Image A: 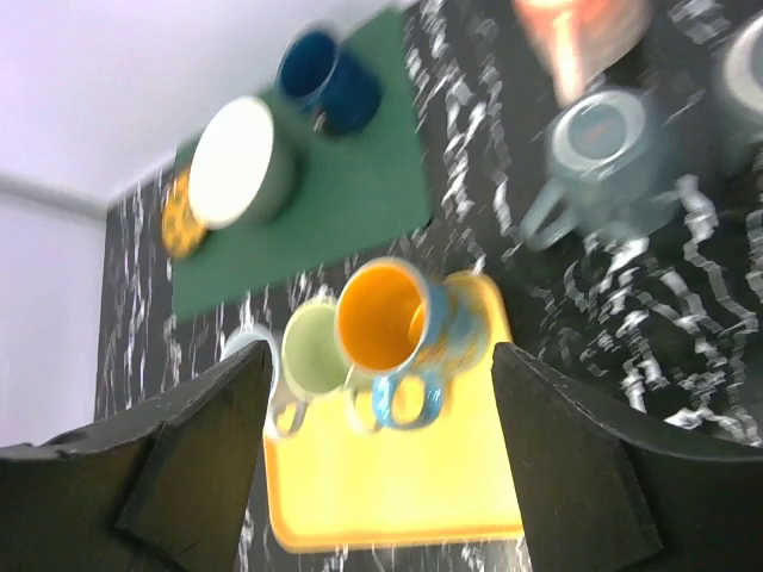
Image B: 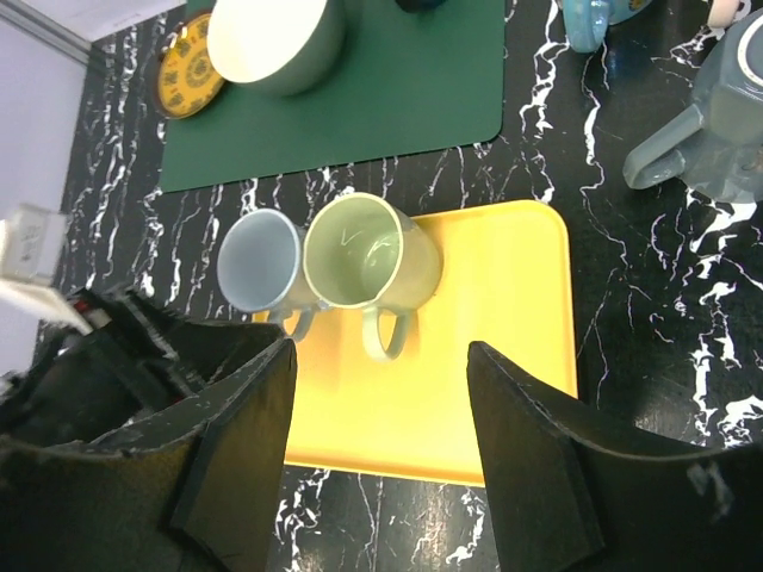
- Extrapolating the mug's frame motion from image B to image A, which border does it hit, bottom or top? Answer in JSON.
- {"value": "top"}
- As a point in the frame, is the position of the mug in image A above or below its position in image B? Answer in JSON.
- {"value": "above"}
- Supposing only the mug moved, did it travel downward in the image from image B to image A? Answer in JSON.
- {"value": "no"}
